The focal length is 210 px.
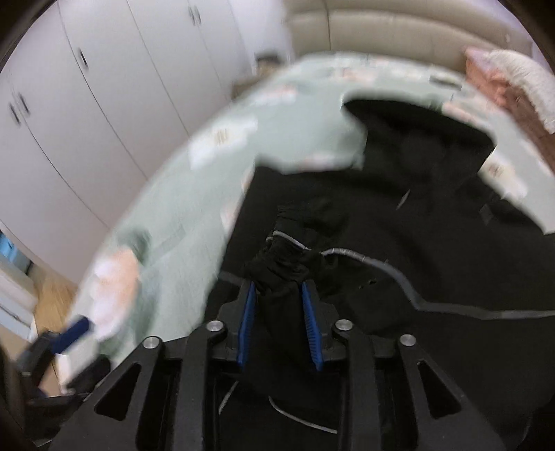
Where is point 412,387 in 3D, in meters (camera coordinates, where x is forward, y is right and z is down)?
(0.039, 0.039, 0.045)

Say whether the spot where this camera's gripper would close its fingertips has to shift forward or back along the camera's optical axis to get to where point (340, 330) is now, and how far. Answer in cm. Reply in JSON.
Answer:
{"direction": "back", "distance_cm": 5.9}

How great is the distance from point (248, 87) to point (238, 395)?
68.40 inches

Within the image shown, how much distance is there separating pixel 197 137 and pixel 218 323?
0.583 m

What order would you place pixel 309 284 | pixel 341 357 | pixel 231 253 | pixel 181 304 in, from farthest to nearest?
pixel 181 304
pixel 231 253
pixel 309 284
pixel 341 357

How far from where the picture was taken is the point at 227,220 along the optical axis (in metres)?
0.305

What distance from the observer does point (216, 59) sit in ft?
3.920

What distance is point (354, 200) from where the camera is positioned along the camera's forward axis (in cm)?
22.3

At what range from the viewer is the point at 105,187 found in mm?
823

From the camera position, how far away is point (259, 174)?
24.9 cm

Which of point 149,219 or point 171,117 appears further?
point 171,117

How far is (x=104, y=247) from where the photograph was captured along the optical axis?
0.355 metres

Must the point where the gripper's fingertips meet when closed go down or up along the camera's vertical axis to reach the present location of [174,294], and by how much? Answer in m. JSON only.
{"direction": "down", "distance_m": 0.046}

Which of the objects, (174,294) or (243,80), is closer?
(174,294)

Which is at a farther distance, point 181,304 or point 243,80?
point 243,80

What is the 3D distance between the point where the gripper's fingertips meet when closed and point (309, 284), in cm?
3.2

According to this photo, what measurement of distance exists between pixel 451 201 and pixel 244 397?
0.964 feet

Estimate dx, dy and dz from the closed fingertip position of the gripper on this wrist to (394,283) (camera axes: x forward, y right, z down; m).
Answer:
(0.017, 0.091, 0.005)

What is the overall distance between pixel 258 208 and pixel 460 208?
0.234 meters

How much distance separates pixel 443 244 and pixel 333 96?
543 millimetres

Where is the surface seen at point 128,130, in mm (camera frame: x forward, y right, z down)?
(851, -804, -541)

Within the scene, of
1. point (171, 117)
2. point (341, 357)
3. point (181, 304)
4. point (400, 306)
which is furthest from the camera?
point (171, 117)

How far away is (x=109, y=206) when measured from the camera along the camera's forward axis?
87.2 cm

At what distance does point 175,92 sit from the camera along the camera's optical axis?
3.375ft

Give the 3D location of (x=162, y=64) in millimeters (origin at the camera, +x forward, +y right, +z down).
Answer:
(851, -696, -1003)

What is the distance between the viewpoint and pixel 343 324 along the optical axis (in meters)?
0.072

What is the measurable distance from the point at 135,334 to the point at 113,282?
0.127 meters
